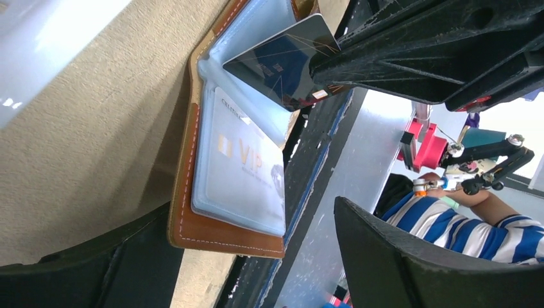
How far is the card holder at pixel <197, 232> from the end effector fingertips? [mm] Return JSON.
Answer: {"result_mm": 47}
Estimate the distance from the fingertips to the thin credit card at pixel <271, 67>. [mm] Return JSON.
Answer: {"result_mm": 73}
